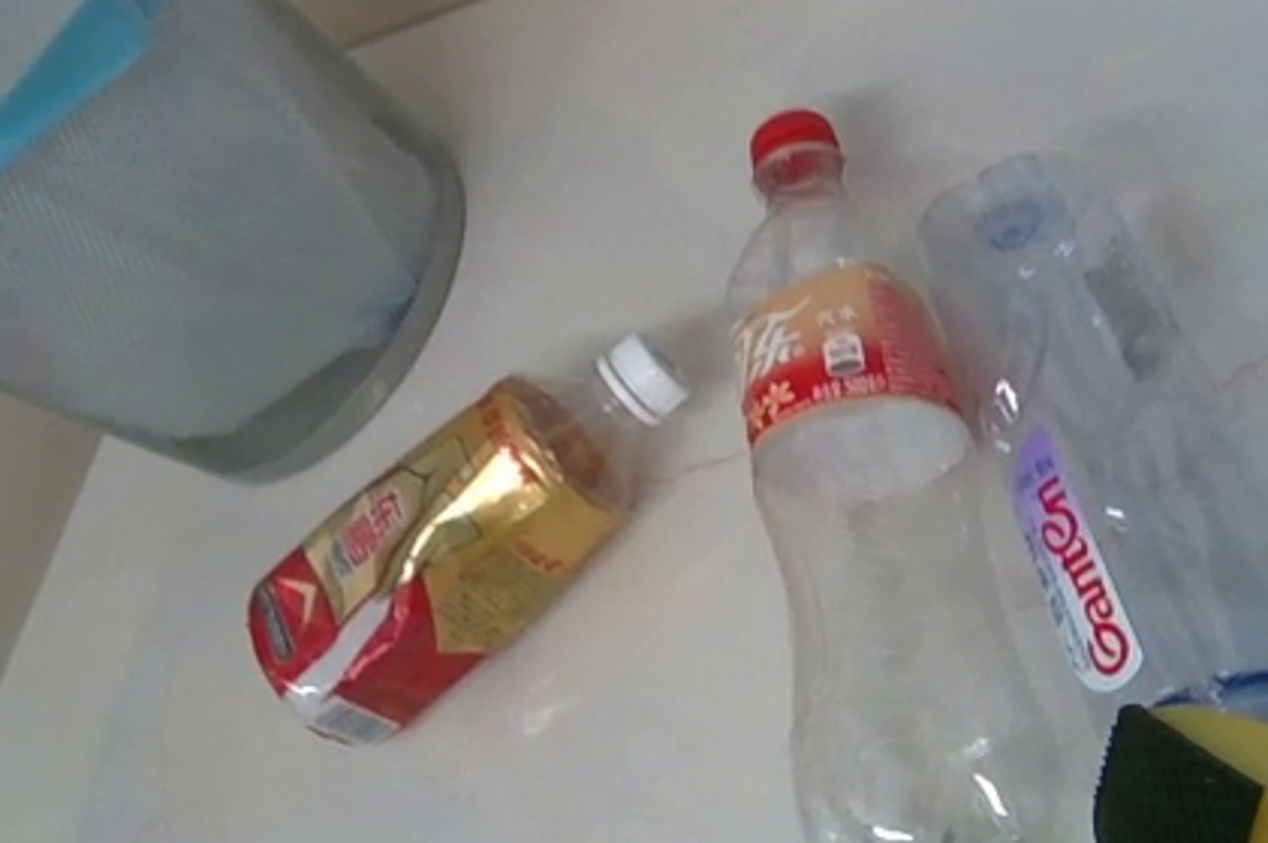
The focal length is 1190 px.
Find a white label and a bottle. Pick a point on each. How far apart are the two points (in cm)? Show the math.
White label: pixel (1079, 591), depth ≈ 26.6 cm
Bottle: pixel (920, 739), depth ≈ 27.5 cm
Offset in the image plane ≈ 4.9 cm
Depth offset = 27.5 − 26.6 = 0.9 cm
Straight-line distance = √(offset in the image plane² + depth offset²) = √(4.9² + 0.9²) = 5.0 cm
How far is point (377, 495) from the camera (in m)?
0.42
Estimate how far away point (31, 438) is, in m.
0.79
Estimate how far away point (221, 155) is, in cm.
47.1
